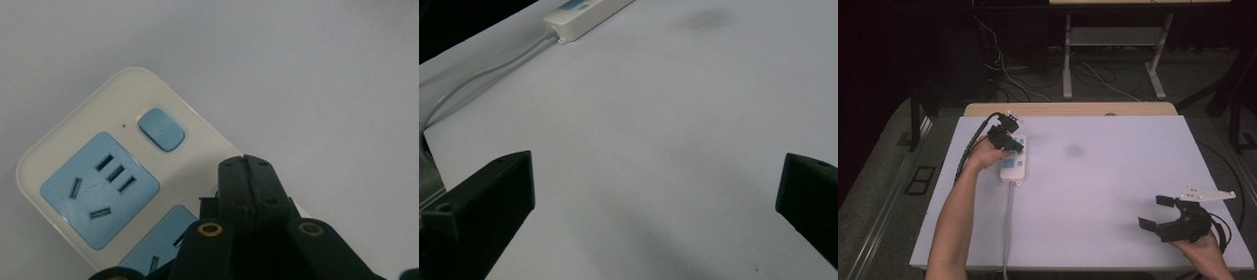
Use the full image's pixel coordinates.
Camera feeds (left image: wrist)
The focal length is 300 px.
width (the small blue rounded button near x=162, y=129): 1 centimetre
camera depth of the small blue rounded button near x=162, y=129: 12 centimetres
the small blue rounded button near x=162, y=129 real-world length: 2 centimetres
